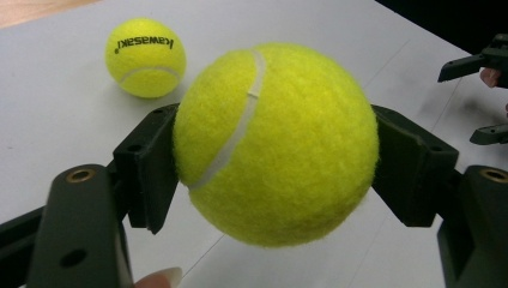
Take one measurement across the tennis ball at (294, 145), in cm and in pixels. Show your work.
Physical size ≈ 5.6 cm
Edge pixels: (174, 145), (378, 145)
Size in pixels = 378 − 174 = 204 px
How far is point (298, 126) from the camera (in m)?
0.056
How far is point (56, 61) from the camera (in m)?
0.251
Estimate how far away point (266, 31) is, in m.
0.344
